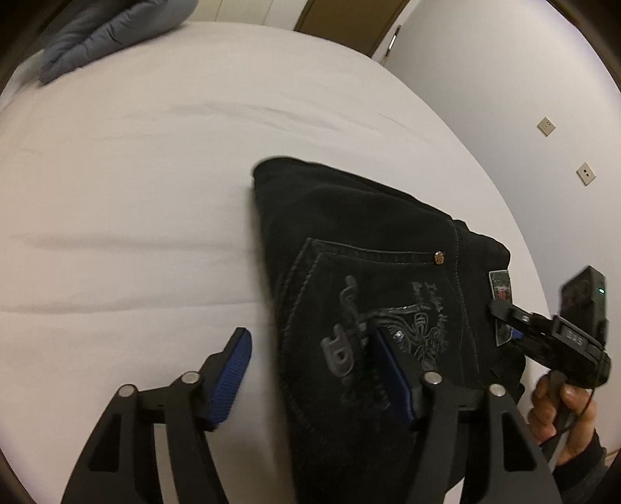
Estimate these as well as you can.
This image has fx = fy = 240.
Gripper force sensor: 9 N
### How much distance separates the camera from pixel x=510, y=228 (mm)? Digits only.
355

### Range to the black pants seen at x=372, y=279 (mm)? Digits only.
134

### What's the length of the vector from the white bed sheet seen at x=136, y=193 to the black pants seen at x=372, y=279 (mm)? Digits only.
187

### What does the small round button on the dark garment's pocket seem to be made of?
Shiny metal

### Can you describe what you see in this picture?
A dark, folded garment with a stitched pocket and printed design lies on a white sheet, with my gripper jaws in front and a person's hand holding a black device on the right.

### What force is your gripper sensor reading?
9 N

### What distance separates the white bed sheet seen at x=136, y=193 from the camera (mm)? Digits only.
146

